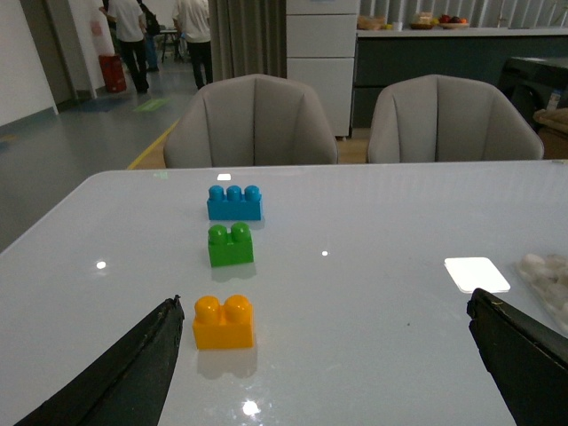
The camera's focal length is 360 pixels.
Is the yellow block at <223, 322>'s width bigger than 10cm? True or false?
false
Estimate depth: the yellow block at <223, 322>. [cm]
Roughly 37.7cm from the viewpoint.
